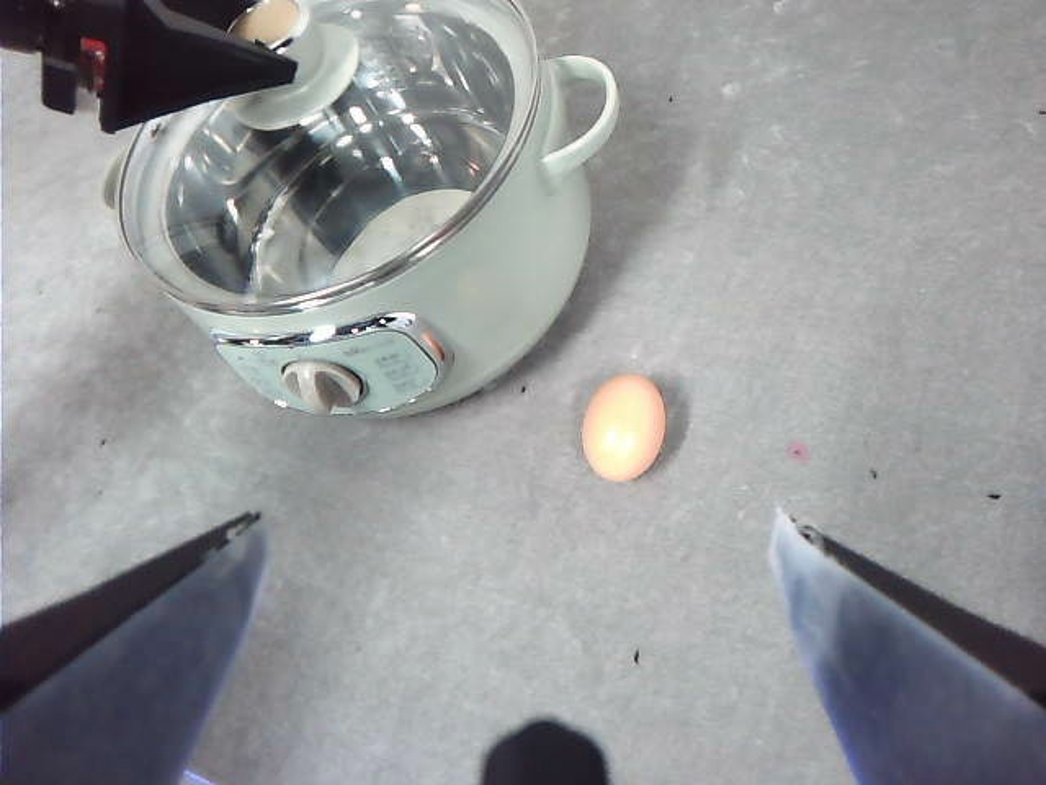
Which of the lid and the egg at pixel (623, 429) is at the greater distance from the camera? the lid
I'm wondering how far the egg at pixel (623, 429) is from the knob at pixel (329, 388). 150mm
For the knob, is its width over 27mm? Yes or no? yes
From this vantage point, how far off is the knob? 370mm
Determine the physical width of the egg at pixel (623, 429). 42mm
